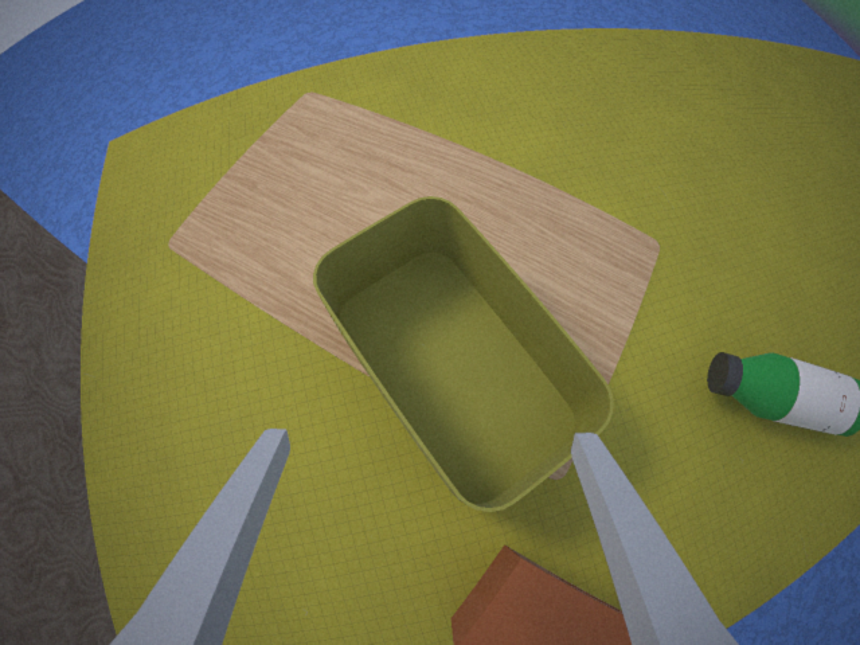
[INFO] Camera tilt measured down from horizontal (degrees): 69 deg
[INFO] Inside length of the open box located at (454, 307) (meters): 0.171m
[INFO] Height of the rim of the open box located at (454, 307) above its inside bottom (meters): 0.067m
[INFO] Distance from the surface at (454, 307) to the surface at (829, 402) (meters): 0.300m
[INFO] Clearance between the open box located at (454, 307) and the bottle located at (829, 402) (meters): 0.102m
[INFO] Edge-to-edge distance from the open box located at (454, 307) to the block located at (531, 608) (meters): 0.029m
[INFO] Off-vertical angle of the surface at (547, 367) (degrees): 1 deg
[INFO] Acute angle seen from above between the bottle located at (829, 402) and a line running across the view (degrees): 15 deg
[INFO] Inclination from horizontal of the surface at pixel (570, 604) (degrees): 0 deg
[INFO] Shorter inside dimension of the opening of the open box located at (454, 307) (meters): 0.096m
